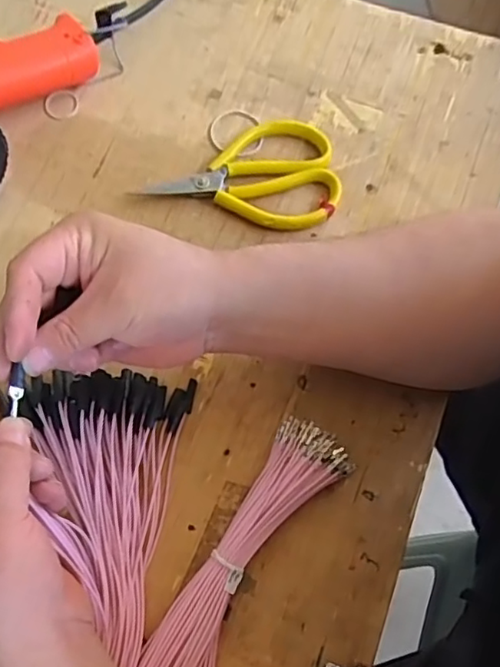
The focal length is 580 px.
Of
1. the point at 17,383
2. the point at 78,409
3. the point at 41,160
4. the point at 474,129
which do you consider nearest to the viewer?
the point at 17,383

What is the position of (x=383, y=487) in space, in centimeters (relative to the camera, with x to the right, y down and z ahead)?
(9.4, 11.2, 42.3)

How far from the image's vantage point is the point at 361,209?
533mm

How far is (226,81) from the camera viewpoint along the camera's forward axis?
57.5 cm

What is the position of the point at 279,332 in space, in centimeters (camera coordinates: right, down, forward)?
(1.6, 0.3, 38.5)

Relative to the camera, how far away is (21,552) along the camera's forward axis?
253 mm

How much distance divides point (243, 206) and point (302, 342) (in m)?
0.16

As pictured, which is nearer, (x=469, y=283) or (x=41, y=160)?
(x=469, y=283)

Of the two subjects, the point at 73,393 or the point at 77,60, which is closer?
the point at 73,393

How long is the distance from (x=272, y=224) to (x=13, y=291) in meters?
0.25

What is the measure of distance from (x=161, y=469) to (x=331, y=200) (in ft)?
0.87

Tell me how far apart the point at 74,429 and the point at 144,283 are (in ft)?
0.40

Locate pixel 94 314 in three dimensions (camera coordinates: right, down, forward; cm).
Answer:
(-8.4, -0.9, 31.5)

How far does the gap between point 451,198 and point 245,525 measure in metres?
0.33

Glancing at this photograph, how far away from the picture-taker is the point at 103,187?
502 millimetres

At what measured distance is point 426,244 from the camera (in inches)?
16.14

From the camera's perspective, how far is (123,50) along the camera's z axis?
566 millimetres

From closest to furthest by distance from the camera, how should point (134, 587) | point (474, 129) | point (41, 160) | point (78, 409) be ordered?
point (134, 587)
point (78, 409)
point (41, 160)
point (474, 129)

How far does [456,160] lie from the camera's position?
56.9 cm

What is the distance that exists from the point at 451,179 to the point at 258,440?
0.28 metres

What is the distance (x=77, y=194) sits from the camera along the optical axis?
49.3 cm

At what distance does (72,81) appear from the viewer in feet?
1.72

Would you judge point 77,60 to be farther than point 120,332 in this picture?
Yes
